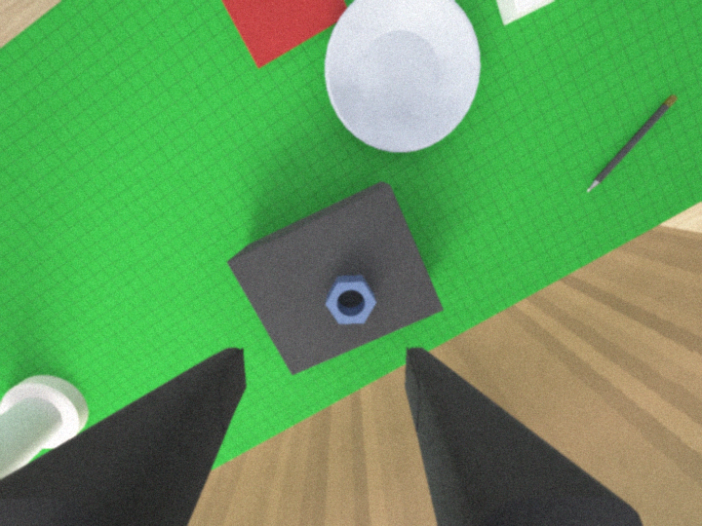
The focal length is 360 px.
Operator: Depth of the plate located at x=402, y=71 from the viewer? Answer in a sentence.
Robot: The camera sees the plate located at x=402, y=71 at a depth of 0.357 m.
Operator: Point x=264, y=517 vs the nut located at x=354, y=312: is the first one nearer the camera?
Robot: no
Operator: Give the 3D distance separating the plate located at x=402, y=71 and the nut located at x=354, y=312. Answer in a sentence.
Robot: The distance from the plate located at x=402, y=71 to the nut located at x=354, y=312 is 0.239 m.
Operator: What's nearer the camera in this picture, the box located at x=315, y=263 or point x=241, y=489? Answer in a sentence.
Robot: Measured from the camera, the closer of the box located at x=315, y=263 and point x=241, y=489 is the box located at x=315, y=263.
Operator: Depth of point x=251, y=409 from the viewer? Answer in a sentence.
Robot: The camera is separated from point x=251, y=409 by 0.456 m.
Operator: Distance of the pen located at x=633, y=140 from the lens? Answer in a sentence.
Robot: The z-distance from the camera to the pen located at x=633, y=140 is 0.376 m.
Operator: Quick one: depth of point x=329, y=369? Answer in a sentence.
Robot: The camera is separated from point x=329, y=369 by 0.444 m.
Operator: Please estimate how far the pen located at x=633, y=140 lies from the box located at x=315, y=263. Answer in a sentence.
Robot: The box located at x=315, y=263 lies at a distance from the pen located at x=633, y=140 of about 0.351 m.
